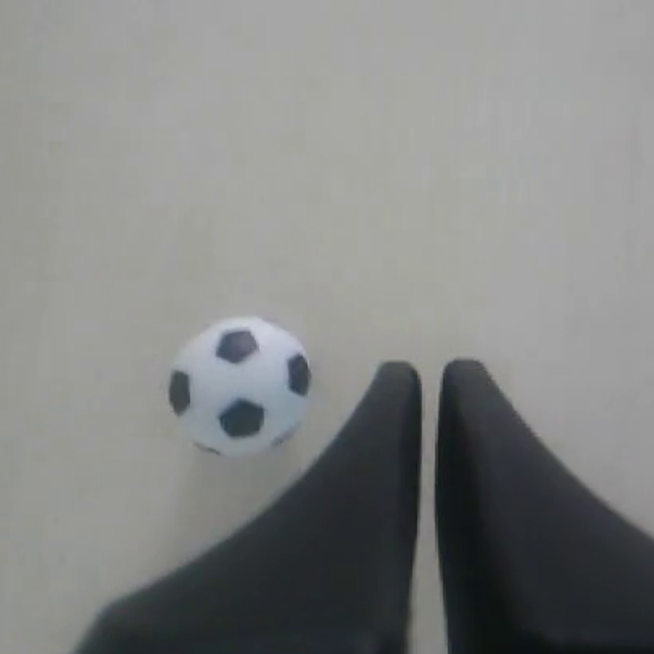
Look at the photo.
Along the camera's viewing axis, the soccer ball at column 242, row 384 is 186 millimetres out.
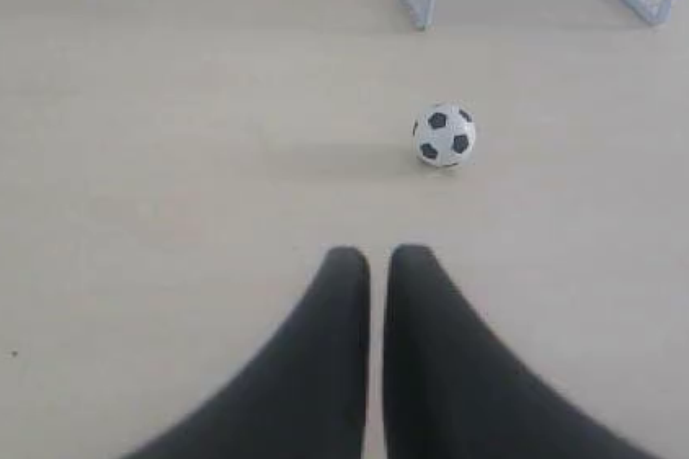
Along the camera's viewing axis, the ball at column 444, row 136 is 432 millimetres out.
